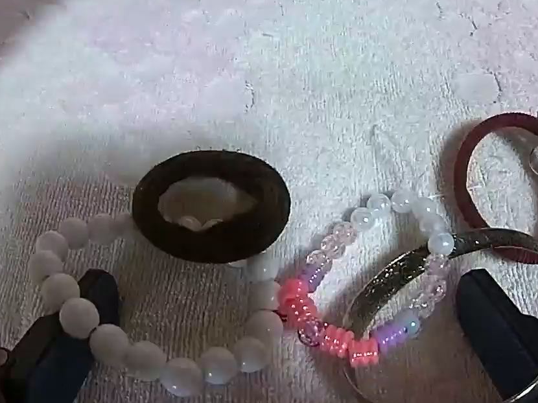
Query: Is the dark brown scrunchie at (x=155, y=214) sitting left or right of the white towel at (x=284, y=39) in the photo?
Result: left
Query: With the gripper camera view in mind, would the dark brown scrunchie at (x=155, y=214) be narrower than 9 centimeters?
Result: Yes
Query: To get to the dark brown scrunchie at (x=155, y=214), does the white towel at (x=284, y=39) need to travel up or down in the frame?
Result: down
